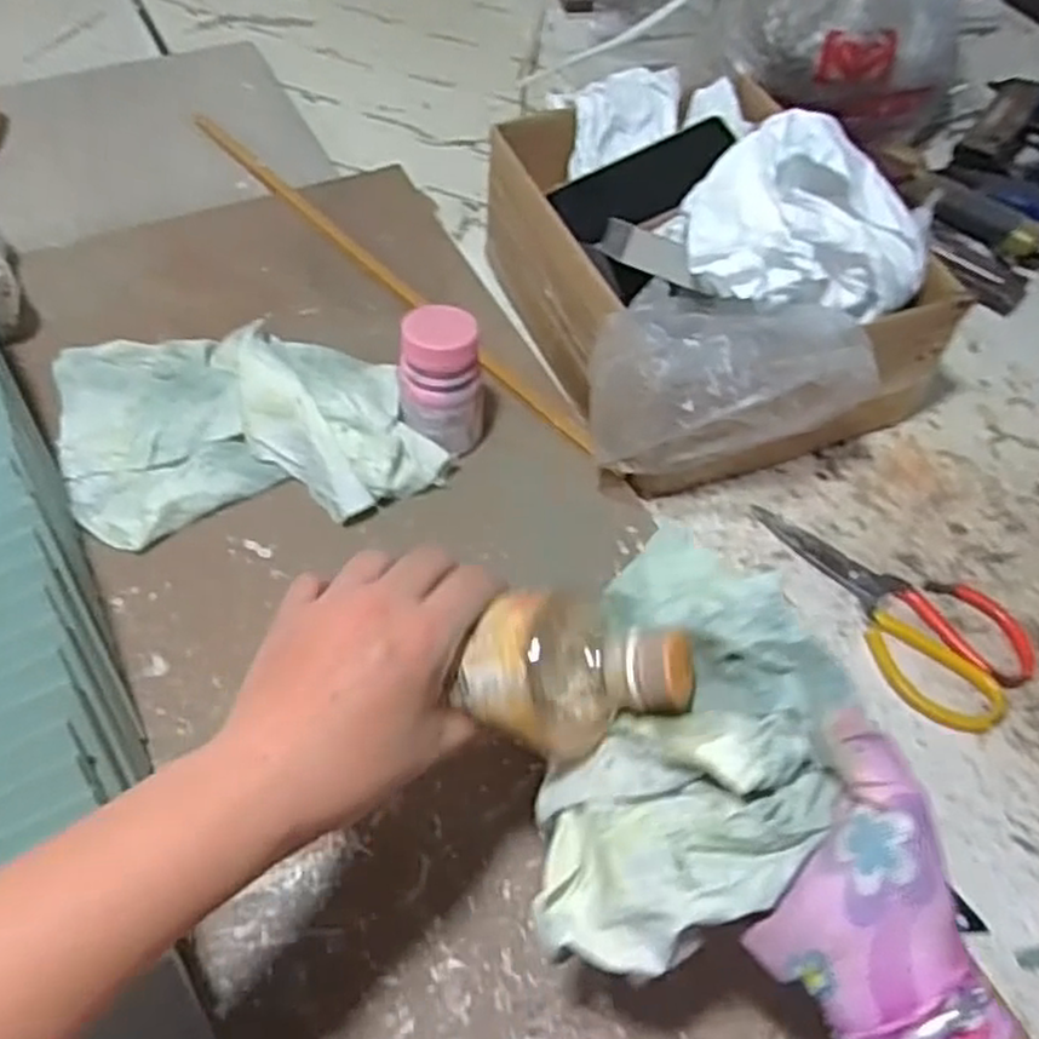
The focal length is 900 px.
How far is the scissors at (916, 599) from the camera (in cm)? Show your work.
Edge pixels: (751, 512), (1009, 702)
Physical size parallel to the image plane ≈ 21.3 cm
Size in pixels = √((1009 − 751)² + (702 − 512)²) = 320 px
Depth = focal length × physical size / size in pixels = 900 × 21.3 / 320 = 59.9 cm
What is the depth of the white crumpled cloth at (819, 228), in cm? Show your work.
Edge pixels: (685, 228), (924, 228)
Physical size parallel to the image plane ≈ 16.1 cm
Size in pixels = 924 − 685 = 239 px
Depth = focal length × physical size / size in pixels = 900 × 16.1 / 239 = 60.6 cm
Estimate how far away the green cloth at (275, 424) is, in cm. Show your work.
Edge pixels: (70, 508), (449, 455)
Physical size parallel to the image plane ≈ 26.7 cm
Size in pixels = √((449 − 70)² + (508 − 455)²) = 383 px
Depth = focal length × physical size / size in pixels = 900 × 26.7 / 383 = 62.7 cm
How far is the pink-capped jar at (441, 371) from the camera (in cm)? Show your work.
Edge pixels: (439, 304), (452, 455)
Physical size parallel to the image plane ≈ 10.4 cm
Size in pixels = √((452 − 439)² + (455 − 304)²) = 152 px
Depth = focal length × physical size / size in pixels = 900 × 10.4 / 152 = 61.6 cm
